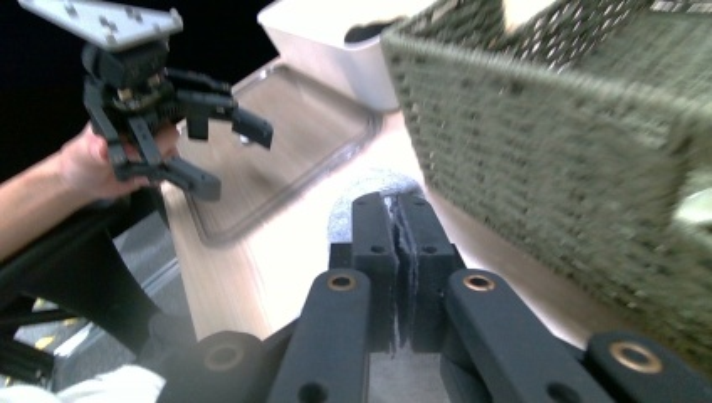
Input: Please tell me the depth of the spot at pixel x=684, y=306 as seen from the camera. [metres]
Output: About 0.136 metres
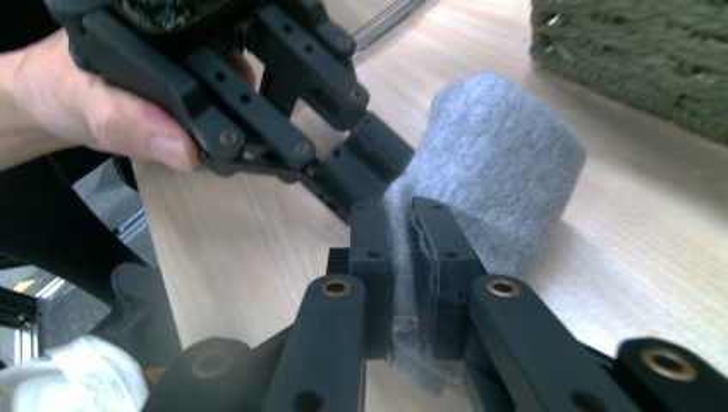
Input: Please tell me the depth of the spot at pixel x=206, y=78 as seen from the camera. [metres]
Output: About 0.115 metres
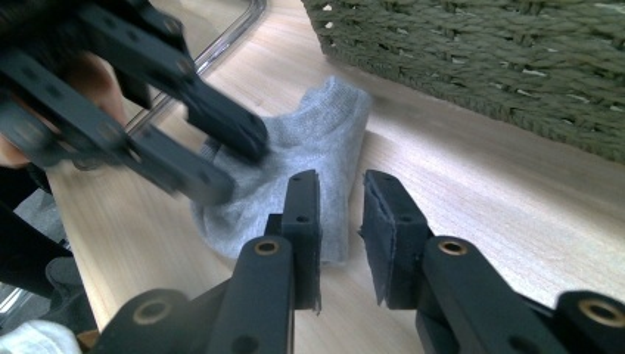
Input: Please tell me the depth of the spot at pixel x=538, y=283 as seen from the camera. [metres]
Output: About 0.106 metres
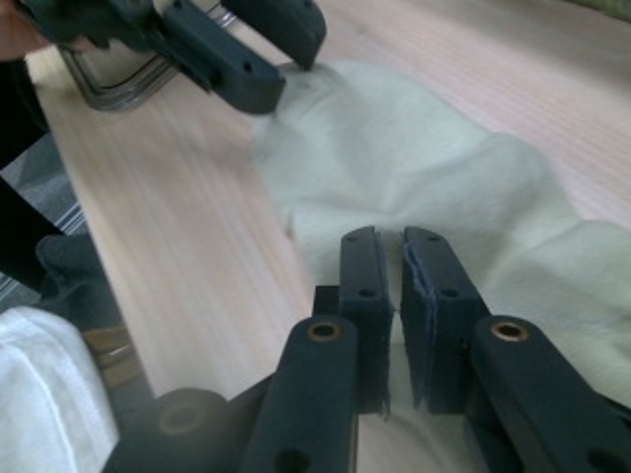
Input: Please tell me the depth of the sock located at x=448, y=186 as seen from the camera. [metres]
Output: About 0.116 metres
